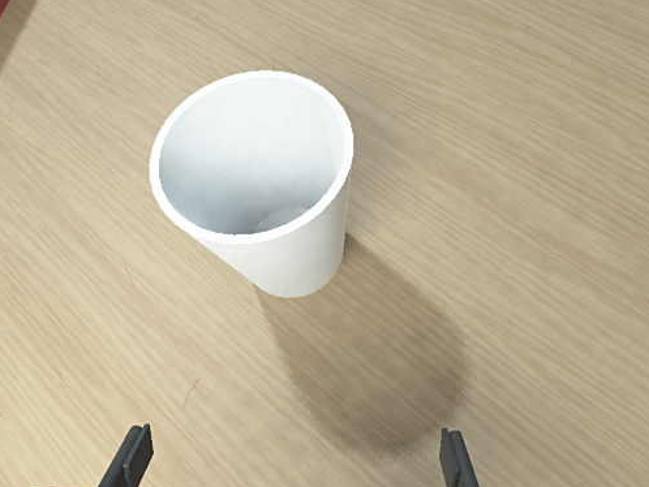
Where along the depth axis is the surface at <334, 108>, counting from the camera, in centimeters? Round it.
The surface at <334, 108> sits about 18 centimeters away.
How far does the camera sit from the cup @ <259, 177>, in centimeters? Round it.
That's 23 centimeters.
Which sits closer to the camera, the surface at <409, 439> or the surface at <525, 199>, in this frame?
The surface at <409, 439> is closer to the camera.
